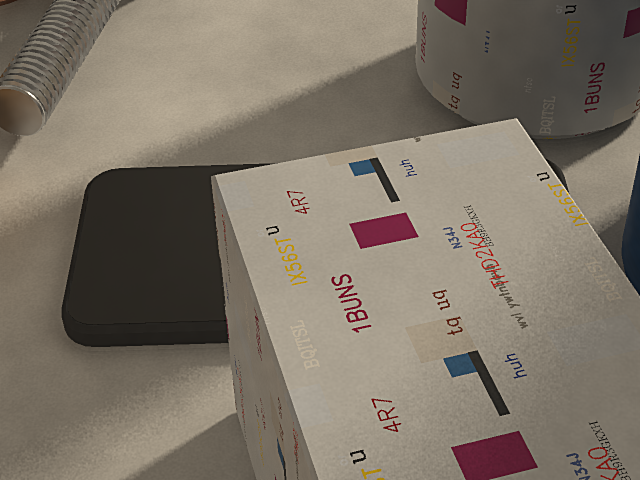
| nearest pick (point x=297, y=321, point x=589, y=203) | Point x=297, y=321. |
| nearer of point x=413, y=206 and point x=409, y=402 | Point x=409, y=402. |
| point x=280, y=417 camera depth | 8 inches. |
